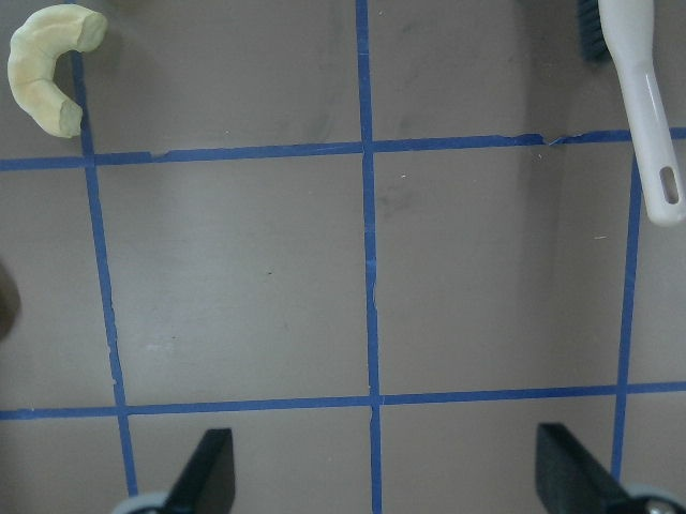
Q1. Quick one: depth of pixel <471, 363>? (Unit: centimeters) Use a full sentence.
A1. Pixel <471, 363> lies at roughly 47.4 centimeters from the camera.

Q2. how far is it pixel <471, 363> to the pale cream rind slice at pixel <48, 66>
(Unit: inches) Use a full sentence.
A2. The estimated distance from the pale cream rind slice at pixel <48, 66> to pixel <471, 363> is 17.7 inches.

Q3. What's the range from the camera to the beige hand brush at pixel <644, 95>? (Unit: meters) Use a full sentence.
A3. The estimated depth of the beige hand brush at pixel <644, 95> from the camera is 0.366 meters.

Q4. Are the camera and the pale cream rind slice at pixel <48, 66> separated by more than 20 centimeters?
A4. Yes

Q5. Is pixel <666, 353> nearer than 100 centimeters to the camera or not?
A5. Yes

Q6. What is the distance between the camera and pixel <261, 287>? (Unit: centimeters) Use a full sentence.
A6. Pixel <261, 287> appears at a camera distance of 46.0 centimeters.

